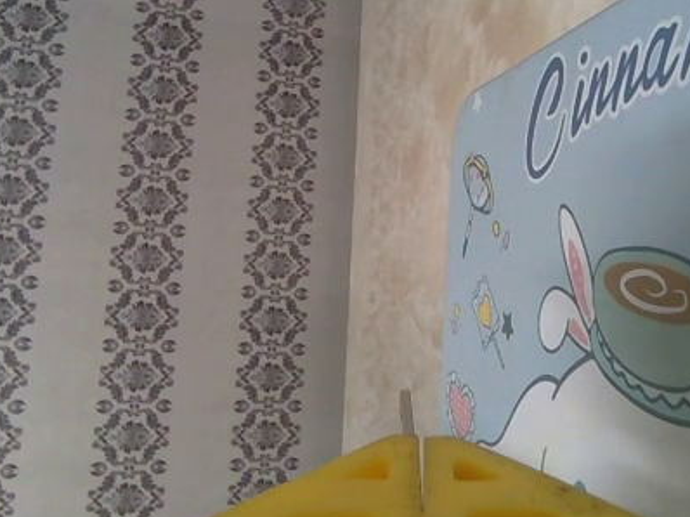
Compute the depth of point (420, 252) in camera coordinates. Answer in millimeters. Approximately 467mm
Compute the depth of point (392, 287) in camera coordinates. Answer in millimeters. Approximately 536mm
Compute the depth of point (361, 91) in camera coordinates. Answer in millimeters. Approximately 699mm
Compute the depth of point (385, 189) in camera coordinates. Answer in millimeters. Approximately 573mm
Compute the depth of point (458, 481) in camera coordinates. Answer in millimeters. Approximately 78mm
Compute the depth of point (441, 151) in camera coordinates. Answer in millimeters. Approximately 434mm
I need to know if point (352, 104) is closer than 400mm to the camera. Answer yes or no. No
